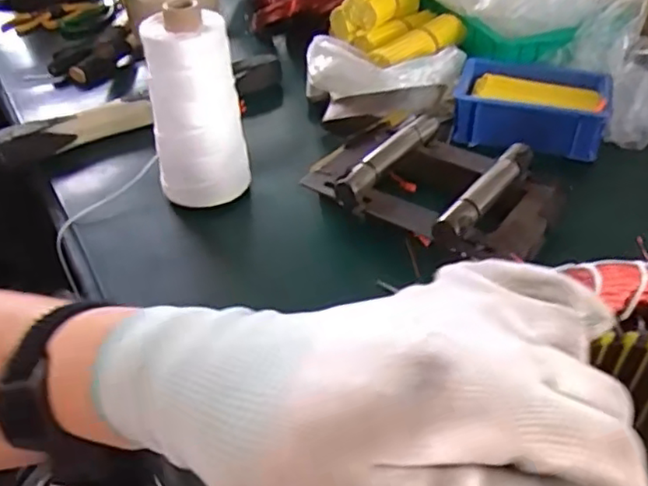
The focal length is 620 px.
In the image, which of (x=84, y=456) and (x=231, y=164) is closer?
(x=84, y=456)

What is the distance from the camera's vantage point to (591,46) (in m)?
0.671

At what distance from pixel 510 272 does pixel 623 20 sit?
0.547 meters

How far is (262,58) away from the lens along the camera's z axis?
75.6cm

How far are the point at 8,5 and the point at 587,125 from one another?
3.096 ft

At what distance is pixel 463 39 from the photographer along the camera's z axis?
28.86 inches

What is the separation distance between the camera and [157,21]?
508mm

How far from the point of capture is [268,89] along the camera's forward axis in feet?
2.487

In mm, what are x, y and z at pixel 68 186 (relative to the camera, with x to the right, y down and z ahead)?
(-261, -58, 621)

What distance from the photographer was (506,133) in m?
0.617

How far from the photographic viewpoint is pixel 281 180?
2.107 ft

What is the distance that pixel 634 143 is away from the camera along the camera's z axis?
0.629m

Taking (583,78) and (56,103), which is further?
(56,103)

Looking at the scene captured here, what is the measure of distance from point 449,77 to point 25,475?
0.696m

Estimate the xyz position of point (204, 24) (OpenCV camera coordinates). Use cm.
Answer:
(-9.6, -17.6, 49.6)

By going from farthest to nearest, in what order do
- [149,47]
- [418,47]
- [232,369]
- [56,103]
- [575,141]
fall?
1. [56,103]
2. [418,47]
3. [575,141]
4. [149,47]
5. [232,369]

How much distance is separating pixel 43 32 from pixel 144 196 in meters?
0.524

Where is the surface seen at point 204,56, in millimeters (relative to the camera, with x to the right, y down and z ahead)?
(-96, -149, 490)

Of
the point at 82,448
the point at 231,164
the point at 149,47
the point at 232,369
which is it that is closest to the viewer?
the point at 232,369

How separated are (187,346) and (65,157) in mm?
511

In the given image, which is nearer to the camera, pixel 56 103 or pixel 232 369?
pixel 232 369

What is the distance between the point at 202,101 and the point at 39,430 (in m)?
0.331

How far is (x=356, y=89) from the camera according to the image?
26.04 inches
